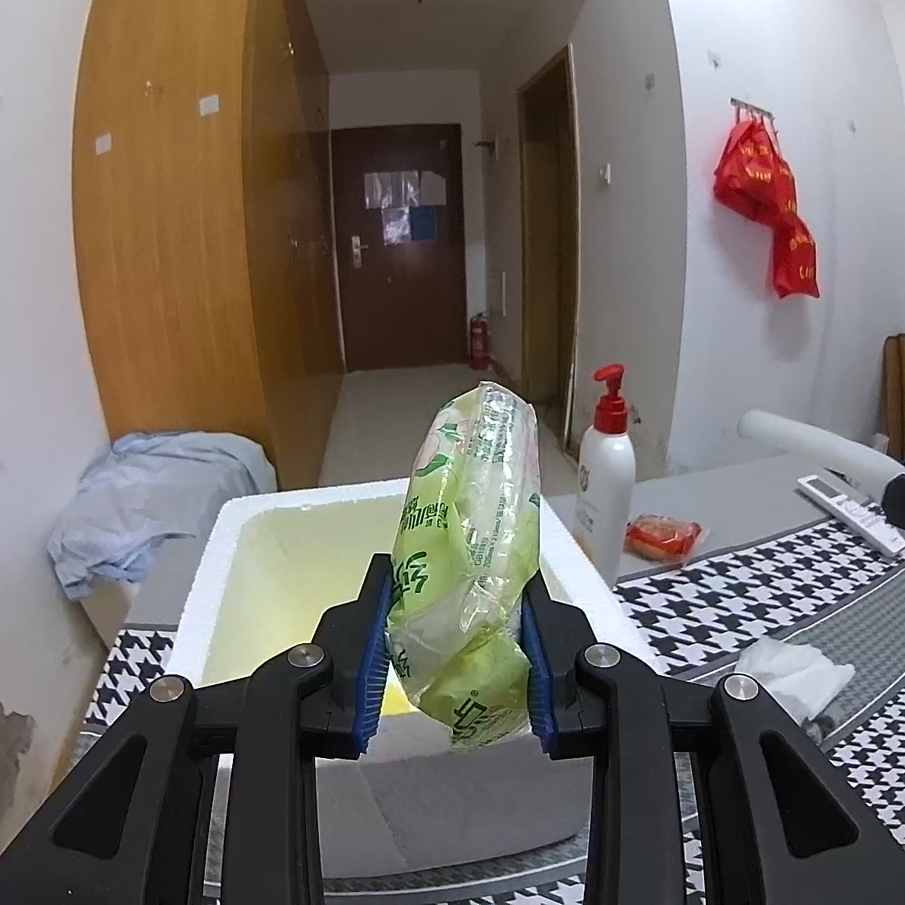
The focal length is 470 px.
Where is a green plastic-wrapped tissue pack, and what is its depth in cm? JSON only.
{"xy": [466, 562], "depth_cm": 9.6}
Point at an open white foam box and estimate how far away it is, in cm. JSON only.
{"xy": [266, 547], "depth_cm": 24.5}
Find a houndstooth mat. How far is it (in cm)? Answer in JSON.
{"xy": [753, 601], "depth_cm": 35.5}
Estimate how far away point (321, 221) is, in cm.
271.6
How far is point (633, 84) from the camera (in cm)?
119.6
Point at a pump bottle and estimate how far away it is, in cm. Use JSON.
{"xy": [607, 478], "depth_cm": 35.3}
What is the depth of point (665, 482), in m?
0.563
